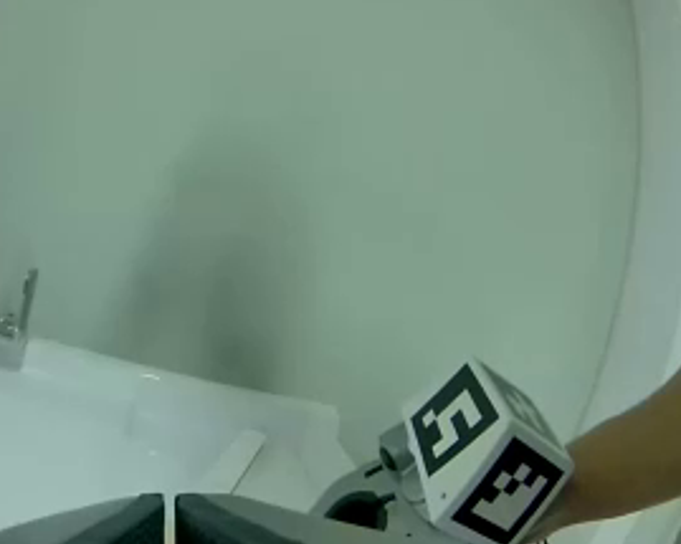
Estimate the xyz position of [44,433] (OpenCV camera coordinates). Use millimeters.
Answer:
(-301, 178, 299)

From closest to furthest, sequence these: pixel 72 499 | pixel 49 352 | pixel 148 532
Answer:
pixel 148 532 → pixel 72 499 → pixel 49 352

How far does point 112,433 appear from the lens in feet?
1.097

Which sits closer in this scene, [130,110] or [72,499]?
[72,499]

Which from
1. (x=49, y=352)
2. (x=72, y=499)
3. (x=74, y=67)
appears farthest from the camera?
(x=74, y=67)

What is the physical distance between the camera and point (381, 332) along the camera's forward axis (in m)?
0.709

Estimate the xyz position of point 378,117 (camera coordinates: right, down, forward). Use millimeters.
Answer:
(77, -267, 697)

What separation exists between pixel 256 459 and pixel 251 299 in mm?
270

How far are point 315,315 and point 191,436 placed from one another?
0.306m

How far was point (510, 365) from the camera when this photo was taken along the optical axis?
2.724 feet

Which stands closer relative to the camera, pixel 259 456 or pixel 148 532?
pixel 148 532

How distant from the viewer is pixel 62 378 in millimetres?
375

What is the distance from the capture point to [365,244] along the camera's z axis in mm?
691

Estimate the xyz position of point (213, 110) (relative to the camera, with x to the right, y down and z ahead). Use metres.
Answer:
(-0.187, -0.271, 0.589)

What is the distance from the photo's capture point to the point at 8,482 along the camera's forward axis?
26.9 centimetres

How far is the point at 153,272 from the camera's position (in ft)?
1.829

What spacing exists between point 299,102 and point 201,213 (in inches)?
10.01

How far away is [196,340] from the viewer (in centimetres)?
58.7

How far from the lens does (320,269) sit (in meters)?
0.662

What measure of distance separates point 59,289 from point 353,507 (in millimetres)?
538

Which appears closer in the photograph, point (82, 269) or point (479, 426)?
point (479, 426)

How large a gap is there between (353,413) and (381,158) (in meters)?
0.450

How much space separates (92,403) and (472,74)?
0.878m
